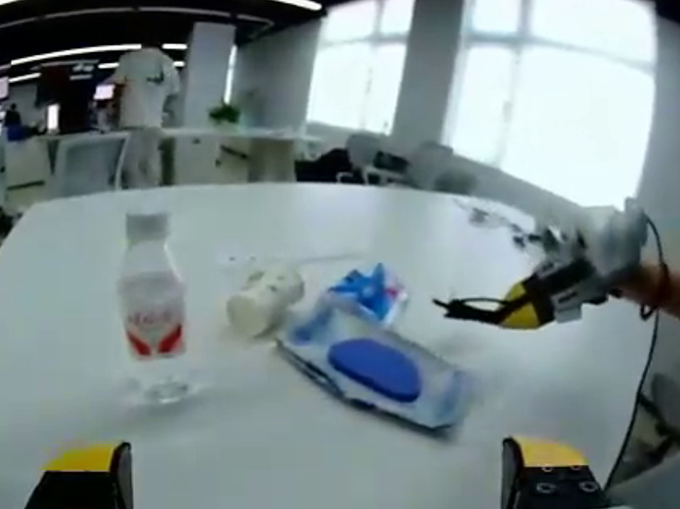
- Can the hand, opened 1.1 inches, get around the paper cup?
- no
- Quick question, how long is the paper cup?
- ~4 inches
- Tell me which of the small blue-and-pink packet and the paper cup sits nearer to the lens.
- the paper cup
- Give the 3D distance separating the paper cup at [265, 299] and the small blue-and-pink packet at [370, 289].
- ~7 inches
